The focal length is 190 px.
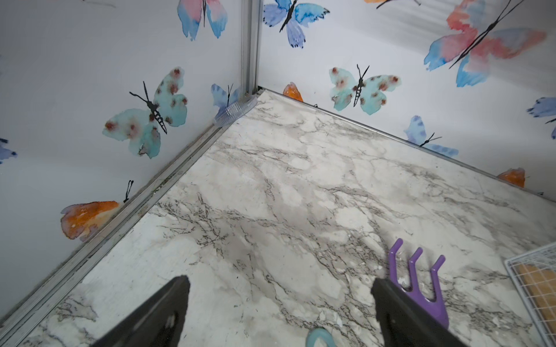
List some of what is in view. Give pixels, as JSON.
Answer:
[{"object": "three-pronged purple plastic rake", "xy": [430, 308]}]

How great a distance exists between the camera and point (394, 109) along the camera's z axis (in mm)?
443

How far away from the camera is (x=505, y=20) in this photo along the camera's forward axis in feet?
0.994

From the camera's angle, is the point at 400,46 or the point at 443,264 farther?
the point at 400,46

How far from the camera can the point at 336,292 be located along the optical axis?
234 mm

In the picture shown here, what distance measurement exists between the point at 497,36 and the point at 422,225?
0.314 m

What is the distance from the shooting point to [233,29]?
40.8cm

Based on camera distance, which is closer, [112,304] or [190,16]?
[112,304]

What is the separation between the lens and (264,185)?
312mm

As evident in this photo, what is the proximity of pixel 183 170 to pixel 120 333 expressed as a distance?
10.80 inches

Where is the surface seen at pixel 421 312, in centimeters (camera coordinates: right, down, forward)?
(5.1, 4.6, 7.0)

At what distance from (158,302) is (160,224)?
20.5 cm

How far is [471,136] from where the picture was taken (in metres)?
0.420

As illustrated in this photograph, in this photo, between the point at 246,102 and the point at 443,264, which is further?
the point at 246,102

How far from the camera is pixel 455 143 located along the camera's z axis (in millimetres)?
440

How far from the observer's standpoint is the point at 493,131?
0.400 m

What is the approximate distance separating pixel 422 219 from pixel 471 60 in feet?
0.927

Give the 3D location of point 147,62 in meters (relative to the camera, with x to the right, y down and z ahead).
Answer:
(-0.192, -0.154, 0.280)
